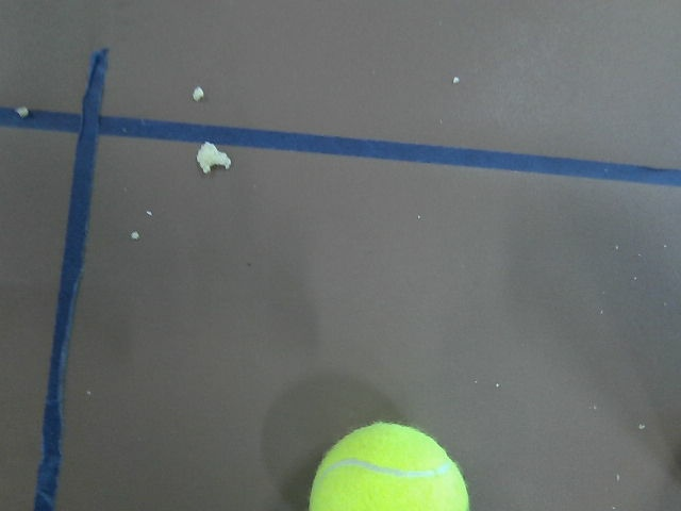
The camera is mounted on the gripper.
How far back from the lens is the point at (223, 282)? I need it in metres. 0.248
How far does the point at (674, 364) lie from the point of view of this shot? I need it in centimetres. 26.8
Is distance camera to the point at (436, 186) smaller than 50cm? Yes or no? Yes.
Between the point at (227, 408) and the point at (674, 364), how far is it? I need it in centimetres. 23.9
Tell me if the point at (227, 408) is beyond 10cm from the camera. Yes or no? Yes.
